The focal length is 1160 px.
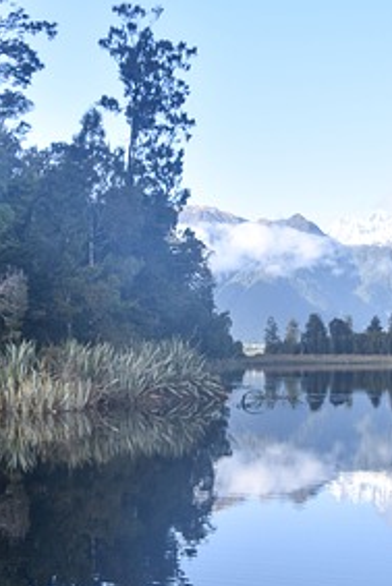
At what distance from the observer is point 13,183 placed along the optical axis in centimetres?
4455

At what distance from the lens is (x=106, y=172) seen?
59243mm

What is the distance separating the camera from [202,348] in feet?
231

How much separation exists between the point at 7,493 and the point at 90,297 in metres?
27.4

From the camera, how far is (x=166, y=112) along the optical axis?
61373 millimetres

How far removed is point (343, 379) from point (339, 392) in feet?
64.5

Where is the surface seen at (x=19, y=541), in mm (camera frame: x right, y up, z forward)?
(-2277, -3215, 14850)

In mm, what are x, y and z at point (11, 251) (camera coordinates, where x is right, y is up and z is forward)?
(-6667, 1483, 42139)

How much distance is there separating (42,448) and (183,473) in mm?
5125

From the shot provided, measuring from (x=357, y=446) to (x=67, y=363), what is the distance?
509 inches

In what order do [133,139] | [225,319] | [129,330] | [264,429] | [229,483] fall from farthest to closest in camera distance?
[225,319] → [133,139] → [129,330] → [264,429] → [229,483]

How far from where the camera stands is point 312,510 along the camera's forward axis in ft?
60.2

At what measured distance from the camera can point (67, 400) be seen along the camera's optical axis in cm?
3824

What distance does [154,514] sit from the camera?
58.0 feet

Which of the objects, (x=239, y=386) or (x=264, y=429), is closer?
(x=264, y=429)

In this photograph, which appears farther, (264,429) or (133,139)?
(133,139)

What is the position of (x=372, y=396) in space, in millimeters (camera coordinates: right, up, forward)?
(8520, -5019, 55912)

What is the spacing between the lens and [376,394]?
190 ft

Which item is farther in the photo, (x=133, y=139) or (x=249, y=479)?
(x=133, y=139)

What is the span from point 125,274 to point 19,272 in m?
16.1

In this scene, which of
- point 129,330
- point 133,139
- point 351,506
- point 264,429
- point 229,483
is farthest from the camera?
point 133,139

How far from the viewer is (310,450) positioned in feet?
95.0

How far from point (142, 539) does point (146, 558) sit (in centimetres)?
131
